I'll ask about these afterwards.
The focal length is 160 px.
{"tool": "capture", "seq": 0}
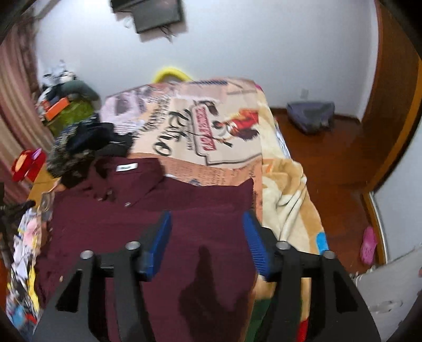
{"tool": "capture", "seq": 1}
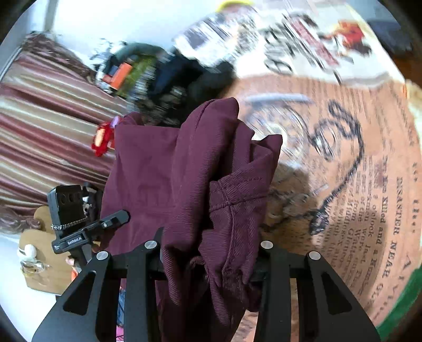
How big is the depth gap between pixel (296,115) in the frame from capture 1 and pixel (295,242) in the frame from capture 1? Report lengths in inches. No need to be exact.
3 inches.

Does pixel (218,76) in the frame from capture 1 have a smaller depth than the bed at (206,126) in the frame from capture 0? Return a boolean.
True

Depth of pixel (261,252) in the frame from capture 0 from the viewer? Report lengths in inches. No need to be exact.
3 inches.

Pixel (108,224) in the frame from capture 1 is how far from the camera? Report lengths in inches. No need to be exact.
7 inches.

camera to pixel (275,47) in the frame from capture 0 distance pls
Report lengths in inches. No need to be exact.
37 inches.

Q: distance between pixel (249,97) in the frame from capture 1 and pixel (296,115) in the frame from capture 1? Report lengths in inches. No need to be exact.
4 inches.

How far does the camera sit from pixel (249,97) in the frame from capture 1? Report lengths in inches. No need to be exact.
10 inches.

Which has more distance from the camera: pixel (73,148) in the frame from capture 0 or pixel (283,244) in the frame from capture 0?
Pixel (73,148) in the frame from capture 0.

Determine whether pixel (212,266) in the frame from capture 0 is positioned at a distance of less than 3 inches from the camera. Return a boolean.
False

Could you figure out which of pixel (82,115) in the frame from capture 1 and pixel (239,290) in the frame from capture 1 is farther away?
Pixel (82,115) in the frame from capture 1.

